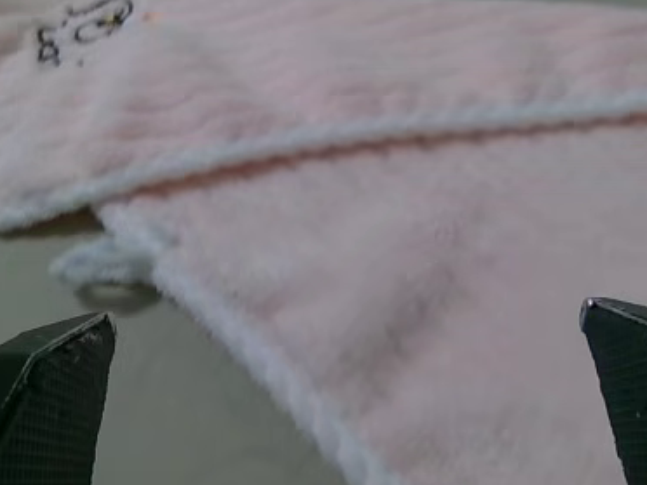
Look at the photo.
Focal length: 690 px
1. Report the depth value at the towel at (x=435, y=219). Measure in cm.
20.4
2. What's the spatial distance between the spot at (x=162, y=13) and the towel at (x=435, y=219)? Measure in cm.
17.9
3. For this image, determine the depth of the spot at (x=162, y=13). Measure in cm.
31.1
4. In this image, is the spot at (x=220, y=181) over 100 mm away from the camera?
yep
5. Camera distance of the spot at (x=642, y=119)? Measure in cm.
22.5
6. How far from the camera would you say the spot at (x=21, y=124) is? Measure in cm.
27.0
